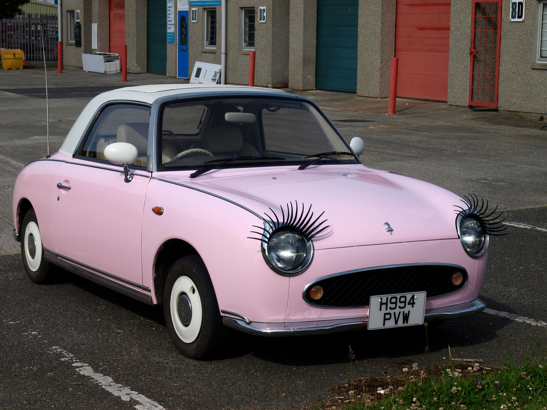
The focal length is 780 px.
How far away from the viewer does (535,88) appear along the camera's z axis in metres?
17.0

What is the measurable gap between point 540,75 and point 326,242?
14.5 metres

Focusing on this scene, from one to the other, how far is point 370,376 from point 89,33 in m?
35.3

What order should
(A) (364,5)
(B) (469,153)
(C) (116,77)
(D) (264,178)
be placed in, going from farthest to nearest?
(C) (116,77) > (A) (364,5) > (B) (469,153) > (D) (264,178)

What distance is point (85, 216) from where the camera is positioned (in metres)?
4.89

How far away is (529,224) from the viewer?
7690 millimetres

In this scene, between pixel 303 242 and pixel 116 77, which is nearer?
pixel 303 242

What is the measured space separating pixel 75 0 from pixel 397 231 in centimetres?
3621

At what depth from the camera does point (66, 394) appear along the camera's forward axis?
3711 millimetres

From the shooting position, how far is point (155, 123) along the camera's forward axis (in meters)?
4.69

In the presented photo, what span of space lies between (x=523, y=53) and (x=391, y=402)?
49.9 ft

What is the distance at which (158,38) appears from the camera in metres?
32.2

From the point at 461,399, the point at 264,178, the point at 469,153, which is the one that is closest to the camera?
the point at 461,399

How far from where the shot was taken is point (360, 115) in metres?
18.4

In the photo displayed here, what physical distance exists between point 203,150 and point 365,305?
153cm

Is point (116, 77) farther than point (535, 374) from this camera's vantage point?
Yes

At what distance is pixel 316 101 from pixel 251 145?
17108 millimetres

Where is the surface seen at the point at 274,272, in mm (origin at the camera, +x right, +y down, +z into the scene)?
(5, 321, 3677)

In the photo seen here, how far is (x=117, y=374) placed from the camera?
3.97 metres

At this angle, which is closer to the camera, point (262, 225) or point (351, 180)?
point (262, 225)

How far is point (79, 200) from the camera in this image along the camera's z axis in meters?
4.96

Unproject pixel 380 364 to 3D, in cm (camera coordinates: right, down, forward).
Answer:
(57, 85, 413)

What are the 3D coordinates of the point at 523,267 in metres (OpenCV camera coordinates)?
(1.98, 0.49, 6.17)
